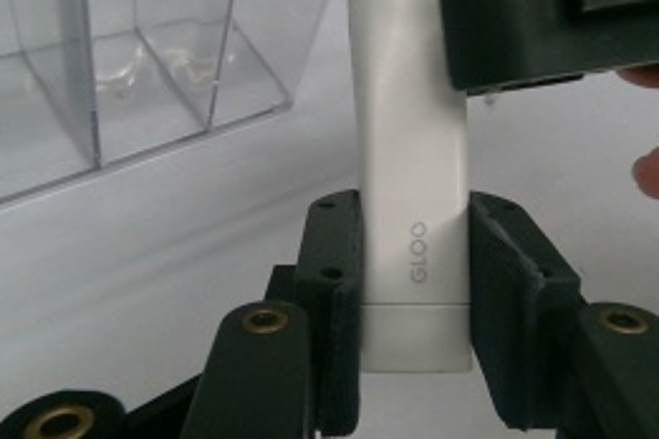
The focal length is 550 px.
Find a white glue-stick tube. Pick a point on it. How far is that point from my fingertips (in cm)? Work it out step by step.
Where the fingertips would meet: pixel (422, 244), depth ≈ 11.2 cm
White glue-stick tube: pixel (407, 102), depth ≈ 8.9 cm
Ahead = object depth - fingertip depth = 8.9 - 11.2 = -2.3 cm
Right of the fingertips ≈ -0.4 cm
Down from the fingertips ≈ -2.4 cm
Straight-line distance = sqrt(ahead^2 + right^2 + down^2) = sqrt((-2.3)^2 + (-0.4)^2 + (-2.4)^2) = 3.3 cm
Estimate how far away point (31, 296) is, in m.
0.159
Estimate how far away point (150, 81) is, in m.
0.168
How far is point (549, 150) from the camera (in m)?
0.280
